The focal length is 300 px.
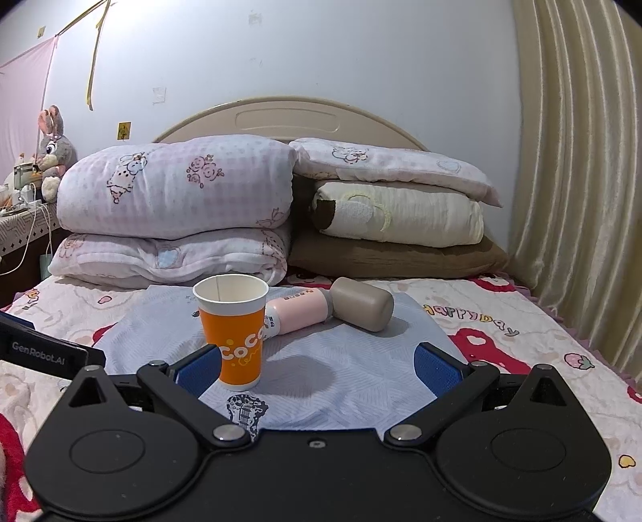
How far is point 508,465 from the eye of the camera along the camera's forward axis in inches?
1.63

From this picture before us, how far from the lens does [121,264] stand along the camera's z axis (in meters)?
0.60

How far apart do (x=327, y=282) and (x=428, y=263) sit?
0.28 m

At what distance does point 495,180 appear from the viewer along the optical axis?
1.18 metres

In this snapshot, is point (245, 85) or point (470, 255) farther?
point (245, 85)

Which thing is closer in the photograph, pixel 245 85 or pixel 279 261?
pixel 279 261

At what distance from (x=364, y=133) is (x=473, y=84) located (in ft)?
2.08

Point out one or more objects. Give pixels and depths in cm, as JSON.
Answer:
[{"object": "cloth", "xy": [345, 370], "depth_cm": 41.5}, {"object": "headboard", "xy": [285, 119], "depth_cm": 102.9}, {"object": "bottle", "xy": [329, 307], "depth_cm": 52.3}, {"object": "cup", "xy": [234, 333], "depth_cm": 32.1}, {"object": "bed", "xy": [522, 321], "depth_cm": 60.0}]

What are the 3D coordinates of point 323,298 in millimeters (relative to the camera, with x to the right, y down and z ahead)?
(12, 33, 517)

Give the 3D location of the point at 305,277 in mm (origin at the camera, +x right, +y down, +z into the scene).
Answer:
(-29, -5, 795)

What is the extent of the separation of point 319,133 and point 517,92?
3.453 feet

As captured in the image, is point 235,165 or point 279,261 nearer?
point 235,165

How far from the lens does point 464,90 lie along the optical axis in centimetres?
103.6

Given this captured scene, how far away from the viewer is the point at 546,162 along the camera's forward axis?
921 millimetres

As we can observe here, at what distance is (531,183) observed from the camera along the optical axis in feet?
3.32

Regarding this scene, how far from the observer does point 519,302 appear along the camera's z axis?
68.6 centimetres

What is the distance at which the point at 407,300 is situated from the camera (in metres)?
0.63

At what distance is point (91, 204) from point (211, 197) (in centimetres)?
31.1
